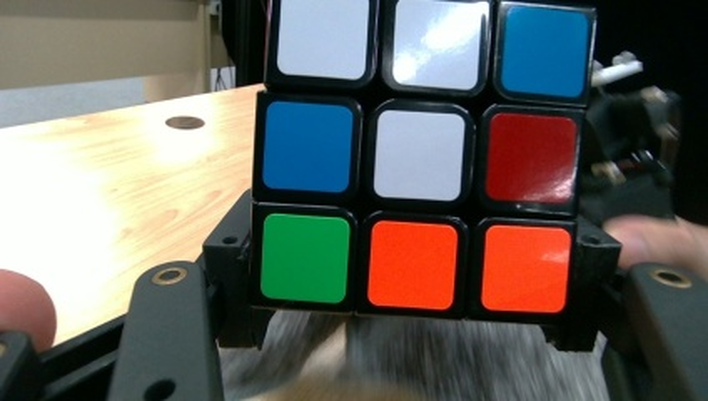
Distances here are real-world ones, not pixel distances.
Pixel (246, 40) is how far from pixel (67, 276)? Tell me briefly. Close to 1.433 metres.
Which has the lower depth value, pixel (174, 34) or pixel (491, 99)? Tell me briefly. Pretty sure it's pixel (491, 99).
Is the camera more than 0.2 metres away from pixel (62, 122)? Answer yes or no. yes
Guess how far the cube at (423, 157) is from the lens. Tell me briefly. Roughly 0.070 metres.
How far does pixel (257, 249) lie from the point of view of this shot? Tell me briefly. Close to 0.074 metres.
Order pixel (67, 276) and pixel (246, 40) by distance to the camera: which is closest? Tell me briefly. I'd say pixel (67, 276).
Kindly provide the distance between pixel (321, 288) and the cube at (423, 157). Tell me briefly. About 0.033 metres apart.
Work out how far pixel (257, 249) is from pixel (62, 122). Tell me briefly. roughly 0.489 metres
